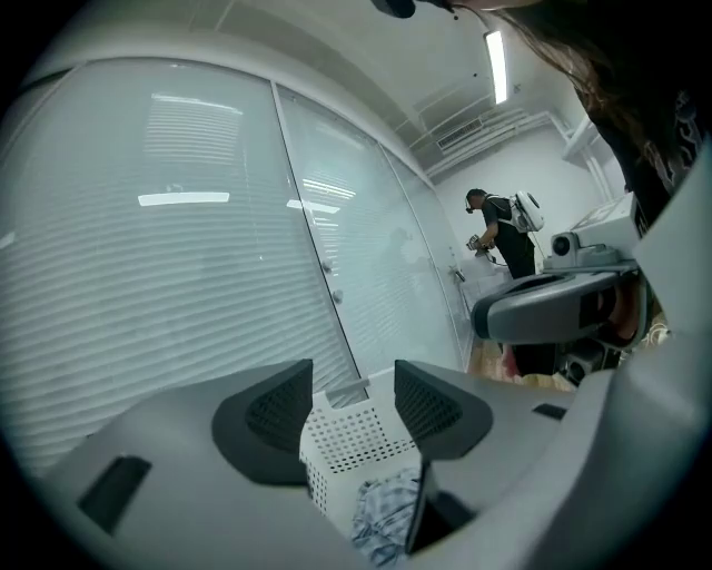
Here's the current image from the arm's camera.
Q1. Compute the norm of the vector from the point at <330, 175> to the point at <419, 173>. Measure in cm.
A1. about 233.2 cm

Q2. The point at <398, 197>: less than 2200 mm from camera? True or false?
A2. true

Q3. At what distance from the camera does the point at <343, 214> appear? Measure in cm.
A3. about 64.2 cm

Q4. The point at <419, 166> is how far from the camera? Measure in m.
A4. about 2.532 m

